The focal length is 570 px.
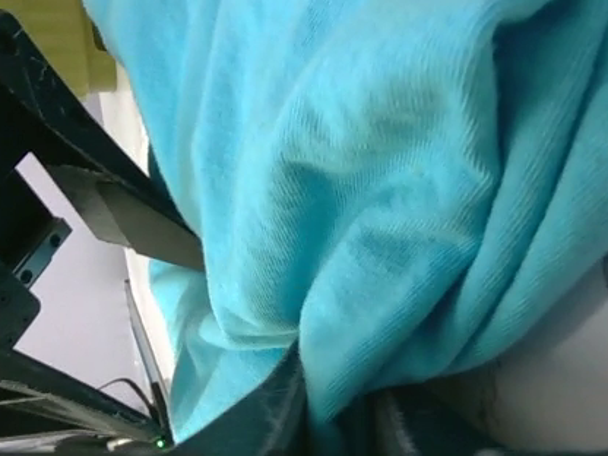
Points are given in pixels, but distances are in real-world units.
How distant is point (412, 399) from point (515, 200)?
3.9 centimetres

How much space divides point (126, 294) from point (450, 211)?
0.886 meters

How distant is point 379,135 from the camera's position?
0.087 metres

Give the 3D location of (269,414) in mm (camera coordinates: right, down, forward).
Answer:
(-5, 30, 91)

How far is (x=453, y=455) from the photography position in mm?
71

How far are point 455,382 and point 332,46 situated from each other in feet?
0.243

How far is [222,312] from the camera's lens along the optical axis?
13.8 cm

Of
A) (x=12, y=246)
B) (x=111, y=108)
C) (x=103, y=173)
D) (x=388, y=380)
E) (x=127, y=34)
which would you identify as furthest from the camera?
(x=111, y=108)

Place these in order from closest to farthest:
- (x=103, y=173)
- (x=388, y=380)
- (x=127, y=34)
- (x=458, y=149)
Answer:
1. (x=458, y=149)
2. (x=388, y=380)
3. (x=127, y=34)
4. (x=103, y=173)

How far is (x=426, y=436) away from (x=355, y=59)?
5.6cm

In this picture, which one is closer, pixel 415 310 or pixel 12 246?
pixel 415 310

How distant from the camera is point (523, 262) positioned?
0.081 meters

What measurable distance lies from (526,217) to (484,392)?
0.049m

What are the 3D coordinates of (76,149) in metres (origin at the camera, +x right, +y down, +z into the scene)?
(-0.081, -0.028, 0.214)

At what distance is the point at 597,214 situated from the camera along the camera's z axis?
0.071 m

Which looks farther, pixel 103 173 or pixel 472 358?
pixel 103 173

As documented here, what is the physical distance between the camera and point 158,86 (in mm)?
156

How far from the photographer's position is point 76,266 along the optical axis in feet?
2.859

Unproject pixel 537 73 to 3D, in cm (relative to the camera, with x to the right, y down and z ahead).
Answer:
(3.0, -2.0, 7.3)

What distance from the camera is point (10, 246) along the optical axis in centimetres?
24.3

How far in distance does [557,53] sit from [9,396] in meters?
0.188

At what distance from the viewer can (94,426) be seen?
19.4cm

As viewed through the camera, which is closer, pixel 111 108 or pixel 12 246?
pixel 12 246
